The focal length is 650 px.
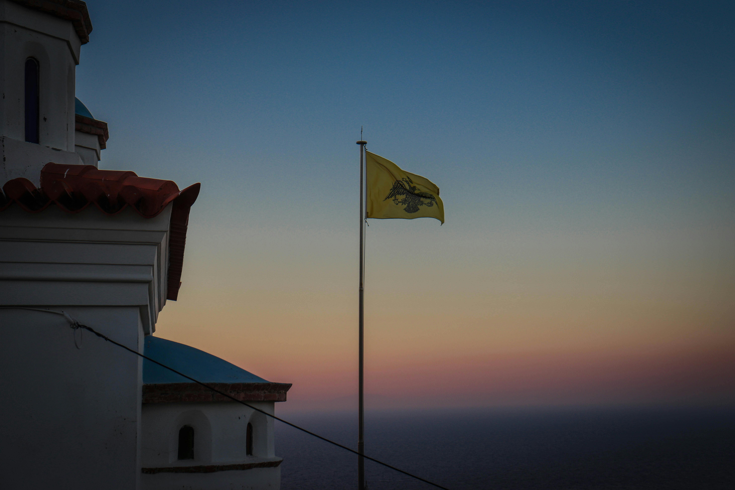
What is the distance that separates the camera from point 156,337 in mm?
12328

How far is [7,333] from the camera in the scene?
7438mm

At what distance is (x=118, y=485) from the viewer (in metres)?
7.41

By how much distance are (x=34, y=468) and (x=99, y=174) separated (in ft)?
11.3

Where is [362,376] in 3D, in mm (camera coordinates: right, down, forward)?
(-116, 2898, 14227)

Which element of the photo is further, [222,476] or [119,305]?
[222,476]

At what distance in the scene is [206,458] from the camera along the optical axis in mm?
10477

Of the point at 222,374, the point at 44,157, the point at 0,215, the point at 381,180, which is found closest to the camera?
the point at 0,215

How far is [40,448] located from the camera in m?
7.30

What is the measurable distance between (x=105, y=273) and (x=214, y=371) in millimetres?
4112

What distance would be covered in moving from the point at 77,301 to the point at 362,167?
8389mm

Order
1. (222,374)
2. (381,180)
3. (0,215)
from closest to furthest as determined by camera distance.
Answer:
(0,215)
(222,374)
(381,180)

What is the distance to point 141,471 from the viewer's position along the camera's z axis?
9.76 metres

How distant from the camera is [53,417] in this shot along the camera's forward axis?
24.2 feet

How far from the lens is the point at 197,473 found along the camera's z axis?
10234 mm

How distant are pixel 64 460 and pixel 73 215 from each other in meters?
2.79

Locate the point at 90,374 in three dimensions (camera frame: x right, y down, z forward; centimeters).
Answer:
(-324, 151, 756)

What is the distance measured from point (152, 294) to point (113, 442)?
201cm

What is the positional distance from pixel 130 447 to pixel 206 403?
303cm

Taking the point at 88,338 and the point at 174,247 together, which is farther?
the point at 174,247

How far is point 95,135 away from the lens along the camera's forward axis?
15.3 m

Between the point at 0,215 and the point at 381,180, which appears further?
the point at 381,180

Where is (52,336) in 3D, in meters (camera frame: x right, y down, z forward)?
(-3.67, 1.06, 7.53)
